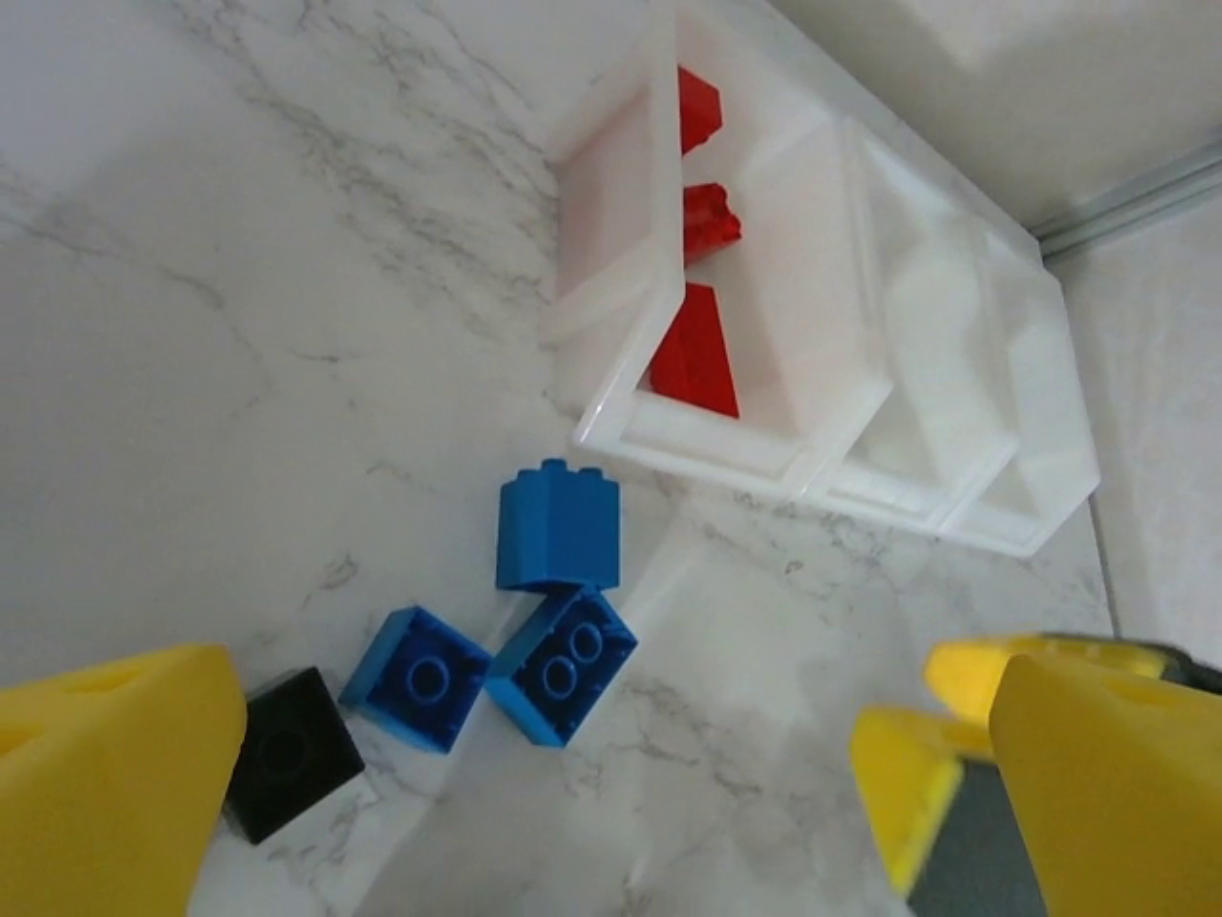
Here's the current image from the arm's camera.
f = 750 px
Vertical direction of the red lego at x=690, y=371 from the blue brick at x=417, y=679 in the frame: up
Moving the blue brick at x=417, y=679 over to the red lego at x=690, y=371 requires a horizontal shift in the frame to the right.
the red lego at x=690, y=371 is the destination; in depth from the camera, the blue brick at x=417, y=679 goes farther
